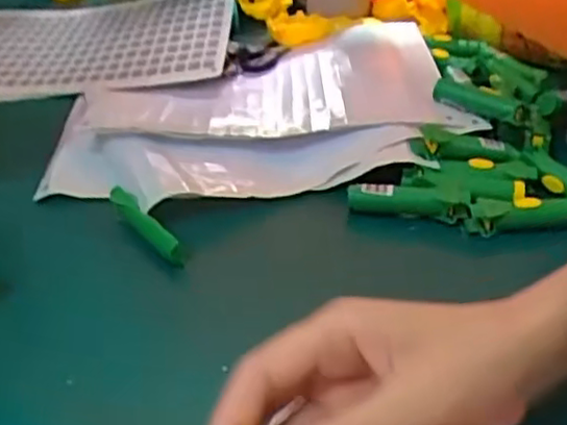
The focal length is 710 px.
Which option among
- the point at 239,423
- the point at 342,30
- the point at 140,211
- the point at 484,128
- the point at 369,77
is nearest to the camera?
the point at 239,423

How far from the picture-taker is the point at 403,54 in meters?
0.632

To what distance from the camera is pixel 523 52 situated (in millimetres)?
655

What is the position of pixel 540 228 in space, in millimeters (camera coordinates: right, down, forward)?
(164, 10, 447)

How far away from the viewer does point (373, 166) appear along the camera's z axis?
1.572 feet

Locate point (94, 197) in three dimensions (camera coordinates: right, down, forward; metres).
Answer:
(-0.132, -0.010, 0.493)

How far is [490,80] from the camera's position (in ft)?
1.968

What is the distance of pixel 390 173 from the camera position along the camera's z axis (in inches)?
18.77

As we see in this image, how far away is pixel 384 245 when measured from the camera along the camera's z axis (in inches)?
18.42

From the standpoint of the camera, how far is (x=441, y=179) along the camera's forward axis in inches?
18.45

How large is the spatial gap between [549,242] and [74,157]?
331mm

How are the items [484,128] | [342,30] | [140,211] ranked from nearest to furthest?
[140,211] → [484,128] → [342,30]

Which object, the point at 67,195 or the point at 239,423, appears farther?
the point at 67,195

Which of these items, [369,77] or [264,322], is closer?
[264,322]

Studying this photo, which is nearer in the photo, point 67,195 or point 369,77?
point 67,195

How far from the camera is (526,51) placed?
646mm

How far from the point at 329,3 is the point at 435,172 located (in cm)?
44.1

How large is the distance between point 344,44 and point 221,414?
0.473 metres

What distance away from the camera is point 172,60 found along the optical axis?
654 mm

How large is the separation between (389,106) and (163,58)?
22.8 centimetres

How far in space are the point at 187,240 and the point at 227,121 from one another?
0.415ft

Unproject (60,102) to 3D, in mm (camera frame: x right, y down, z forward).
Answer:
(-194, -96, 622)

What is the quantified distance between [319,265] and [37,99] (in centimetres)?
31.3
